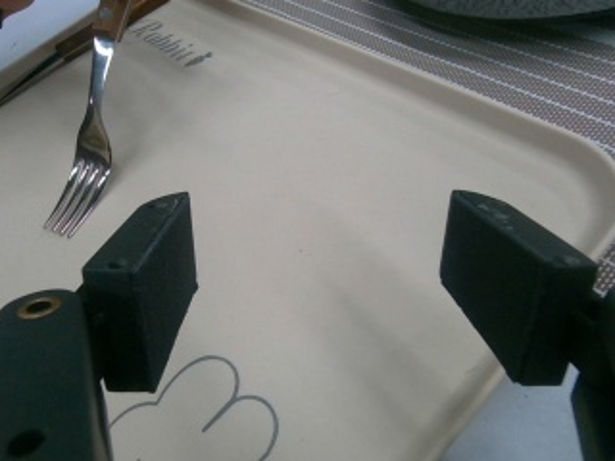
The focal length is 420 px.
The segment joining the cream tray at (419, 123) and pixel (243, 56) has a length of 13.0 centimeters.
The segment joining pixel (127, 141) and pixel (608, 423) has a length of 25.3 centimeters.
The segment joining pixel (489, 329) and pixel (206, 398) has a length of 10.7 centimeters.
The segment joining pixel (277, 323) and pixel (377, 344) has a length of 3.9 centimeters.
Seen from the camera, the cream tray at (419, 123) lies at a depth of 20.7 centimeters.
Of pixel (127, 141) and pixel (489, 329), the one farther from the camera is pixel (127, 141).
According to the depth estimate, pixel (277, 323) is 16.5 centimeters from the camera.
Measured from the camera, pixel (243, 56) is 26.9 centimeters away.
